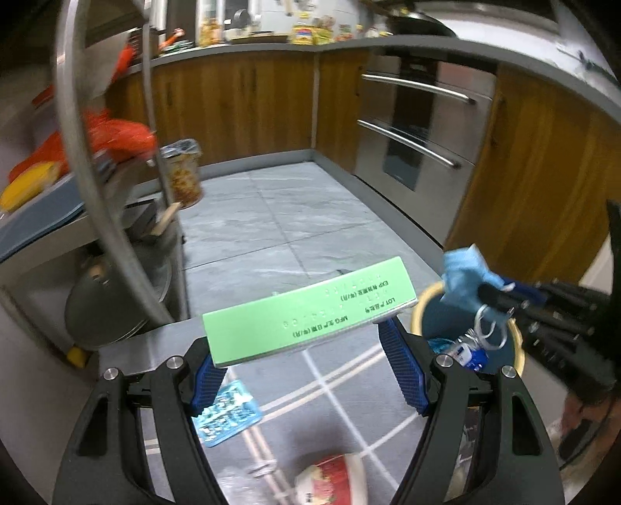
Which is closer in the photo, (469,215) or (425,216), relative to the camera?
(469,215)

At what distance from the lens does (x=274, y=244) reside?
2.929ft

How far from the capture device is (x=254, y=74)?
39.51 inches

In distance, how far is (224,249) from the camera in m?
0.862

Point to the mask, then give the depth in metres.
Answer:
[464, 277], 0.158 metres

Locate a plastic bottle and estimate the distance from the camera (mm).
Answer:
(467,349), 418 mm

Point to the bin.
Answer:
[421,307]

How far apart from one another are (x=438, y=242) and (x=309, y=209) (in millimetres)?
581

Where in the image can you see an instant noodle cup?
[333,482]

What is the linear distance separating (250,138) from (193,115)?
370mm

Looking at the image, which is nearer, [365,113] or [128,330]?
[128,330]

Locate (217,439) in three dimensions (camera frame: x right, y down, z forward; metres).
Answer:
(-0.121, 0.249, 0.233)

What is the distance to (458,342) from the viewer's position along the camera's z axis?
1.492 feet

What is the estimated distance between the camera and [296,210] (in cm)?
106.9

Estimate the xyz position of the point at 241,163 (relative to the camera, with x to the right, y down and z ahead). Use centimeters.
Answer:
(-40.4, -55.5, 133.7)

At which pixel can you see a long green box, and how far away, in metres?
(308, 312), 0.075 metres

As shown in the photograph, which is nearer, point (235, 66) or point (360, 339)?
point (360, 339)

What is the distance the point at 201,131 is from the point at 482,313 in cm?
140.1

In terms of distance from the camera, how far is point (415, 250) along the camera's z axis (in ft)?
2.909

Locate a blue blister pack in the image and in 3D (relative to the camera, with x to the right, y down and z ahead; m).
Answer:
(229,410), at (-0.109, 0.214, 0.266)

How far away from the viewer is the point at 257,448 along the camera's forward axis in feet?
0.761

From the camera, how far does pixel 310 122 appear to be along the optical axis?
4.392 ft

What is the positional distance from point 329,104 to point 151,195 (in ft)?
3.778
